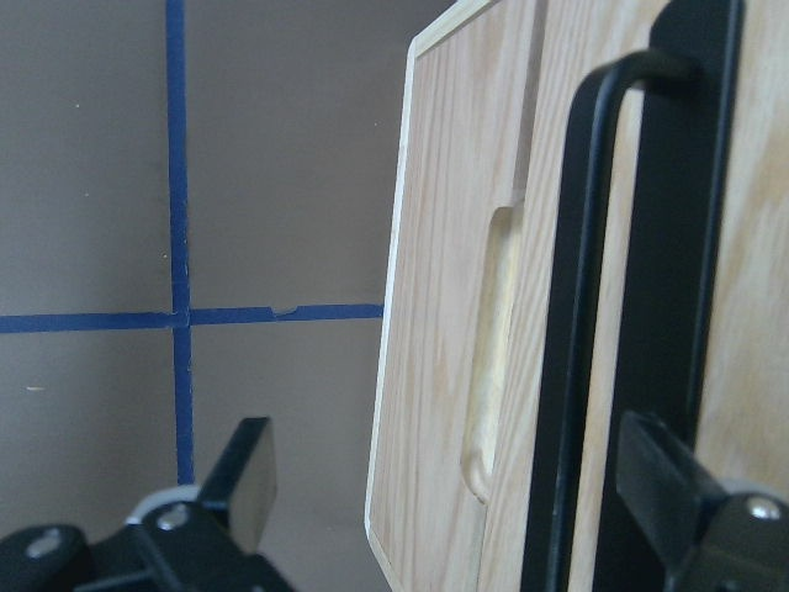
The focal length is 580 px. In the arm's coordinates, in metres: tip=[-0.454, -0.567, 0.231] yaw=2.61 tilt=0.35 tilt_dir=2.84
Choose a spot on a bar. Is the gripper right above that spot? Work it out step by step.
Bar: at (581, 308)
Where the gripper would land: (310, 312)
Error right in the image ≈ 0.026 m
Error up in the image ≈ 0.036 m
Image right, in the arm's axes = (cos(yaw), sin(yaw)) = (cos(2.61), sin(2.61)) = (-0.862, 0.507)
Image up, in the arm's axes = (-sin(yaw), cos(yaw)) = (-0.507, -0.862)
Move = error right * image right + error up * image up = 0.026 * (-0.862, 0.507) + 0.036 * (-0.507, -0.862) = (-0.041, -0.018) m
New position = tip + move = (-0.454, -0.567) + (-0.041, -0.018) = (-0.495, -0.585) m
Length of the move = sqrt((-0.041)^2 + (-0.018)^2) = 0.045 m
Lined up (within 0.02 m)? 0.045 >= 0.02, so no
